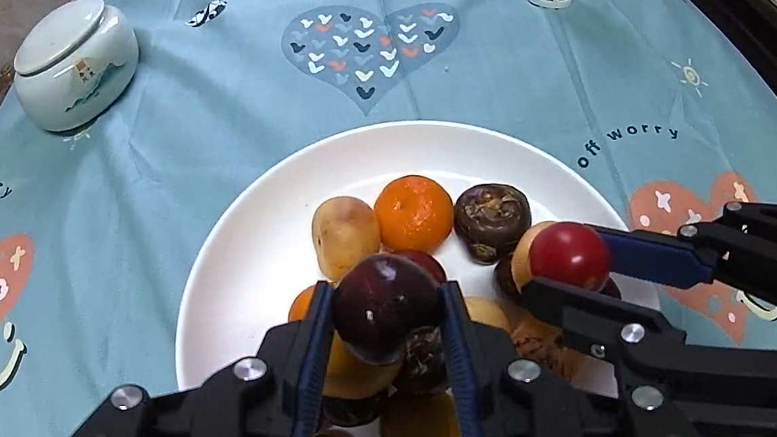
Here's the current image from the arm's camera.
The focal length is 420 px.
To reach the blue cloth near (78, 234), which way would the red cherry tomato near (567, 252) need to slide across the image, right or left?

Left

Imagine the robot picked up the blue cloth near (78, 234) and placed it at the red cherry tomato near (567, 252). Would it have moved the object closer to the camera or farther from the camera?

Closer

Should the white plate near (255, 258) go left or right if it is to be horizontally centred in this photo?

Right

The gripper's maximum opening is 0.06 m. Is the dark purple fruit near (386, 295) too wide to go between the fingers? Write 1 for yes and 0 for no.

0

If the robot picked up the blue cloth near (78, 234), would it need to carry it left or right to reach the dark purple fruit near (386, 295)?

Right

